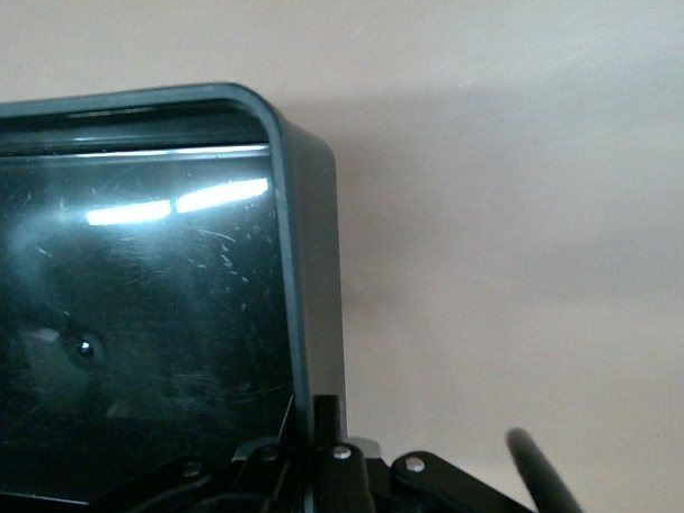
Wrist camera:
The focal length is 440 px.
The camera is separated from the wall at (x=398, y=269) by 11.1in.
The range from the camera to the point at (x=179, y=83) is 10.4in.
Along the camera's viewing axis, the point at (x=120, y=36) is 10.2in out.
